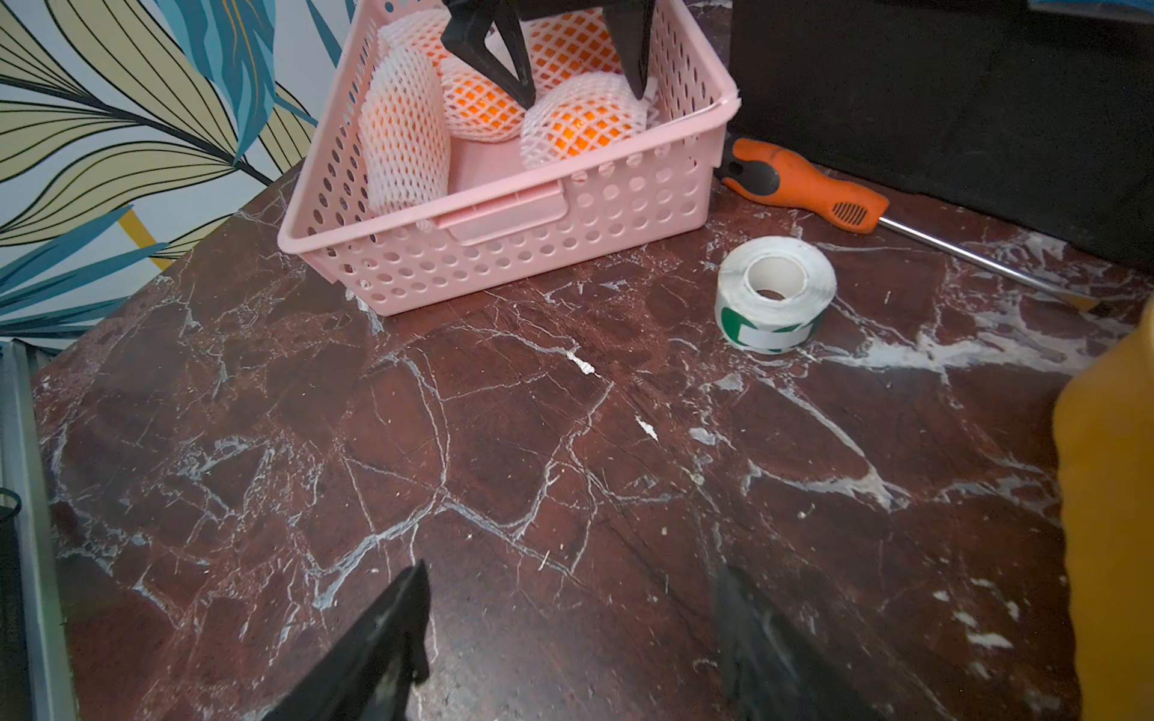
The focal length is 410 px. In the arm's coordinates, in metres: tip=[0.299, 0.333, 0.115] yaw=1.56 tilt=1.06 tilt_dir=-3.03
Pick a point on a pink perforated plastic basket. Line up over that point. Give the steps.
Pink perforated plastic basket: pixel (531, 250)
Spot straight below the gripper: (615, 612)
Offset right in the image ~ -0.039 m
Offset up in the image ~ 0.181 m
Image right, in the arm's axes = (cos(yaw), sin(yaw)) = (cos(1.56), sin(1.56)) = (0.011, 1.000)
Image up, in the arm's axes = (-sin(yaw), cos(yaw)) = (-1.000, 0.011)
Move = offset right * image right + offset up * image up = -0.039 * (0.011, 1.000) + 0.181 * (-1.000, 0.011) = (-0.181, -0.037) m
Goal = tip + move = (0.299, 0.333) + (-0.181, -0.037) = (0.118, 0.296) m
Length of the move = sqrt((-0.181)**2 + (-0.037)**2) = 0.185 m
Lined up to begin with (within 0.02 m)? 0.185 >= 0.02, so no
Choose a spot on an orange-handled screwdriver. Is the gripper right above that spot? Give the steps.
Orange-handled screwdriver: pixel (806, 184)
Spot straight below the gripper: (615, 612)
Offset right in the image ~ 0.127 m
Offset up in the image ~ 0.199 m
Image right, in the arm's axes = (cos(yaw), sin(yaw)) = (cos(1.56), sin(1.56)) = (0.011, 1.000)
Image up, in the arm's axes = (-sin(yaw), cos(yaw)) = (-1.000, 0.011)
Move = offset right * image right + offset up * image up = 0.127 * (0.011, 1.000) + 0.199 * (-1.000, 0.011) = (-0.198, 0.129) m
Goal = tip + move = (0.299, 0.333) + (-0.198, 0.129) = (0.101, 0.462) m
Length of the move = sqrt((-0.198)**2 + 0.129**2) = 0.236 m
Lined up (within 0.02 m)? 0.236 >= 0.02, so no
